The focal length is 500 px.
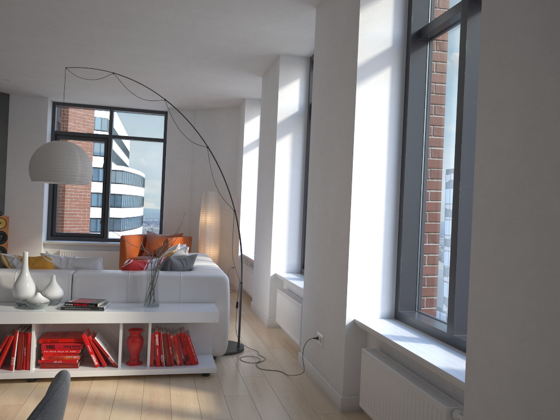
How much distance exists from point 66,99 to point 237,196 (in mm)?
3339

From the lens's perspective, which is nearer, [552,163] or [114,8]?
[552,163]

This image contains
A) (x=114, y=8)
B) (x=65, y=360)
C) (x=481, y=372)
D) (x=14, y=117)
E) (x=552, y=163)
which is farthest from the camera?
(x=14, y=117)

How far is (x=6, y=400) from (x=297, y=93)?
12.9 feet

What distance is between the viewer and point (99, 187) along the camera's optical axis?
8953mm

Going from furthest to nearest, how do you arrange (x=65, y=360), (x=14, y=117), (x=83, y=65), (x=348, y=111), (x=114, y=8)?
(x=14, y=117)
(x=83, y=65)
(x=114, y=8)
(x=65, y=360)
(x=348, y=111)

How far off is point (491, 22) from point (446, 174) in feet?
4.03

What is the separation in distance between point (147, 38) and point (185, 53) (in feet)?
1.81

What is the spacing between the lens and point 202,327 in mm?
4092

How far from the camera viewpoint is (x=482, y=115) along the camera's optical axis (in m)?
1.94

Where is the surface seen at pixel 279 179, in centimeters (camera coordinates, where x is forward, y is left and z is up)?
(550, 0, 33)

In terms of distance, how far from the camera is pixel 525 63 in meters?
1.73

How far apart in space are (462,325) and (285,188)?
10.2 feet

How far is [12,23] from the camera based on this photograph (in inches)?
193

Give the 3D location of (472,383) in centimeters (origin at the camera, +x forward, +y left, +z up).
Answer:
(193, -74, -67)

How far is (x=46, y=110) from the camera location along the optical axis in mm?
8317

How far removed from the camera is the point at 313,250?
4.00m

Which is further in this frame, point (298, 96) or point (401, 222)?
point (298, 96)

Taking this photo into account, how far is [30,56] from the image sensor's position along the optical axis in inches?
235

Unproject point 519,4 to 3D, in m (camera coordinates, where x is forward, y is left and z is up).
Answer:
(1.77, -0.84, 0.72)

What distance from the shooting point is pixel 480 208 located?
1931 millimetres

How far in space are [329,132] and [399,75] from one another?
26.0 inches

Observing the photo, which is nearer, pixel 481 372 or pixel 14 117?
pixel 481 372
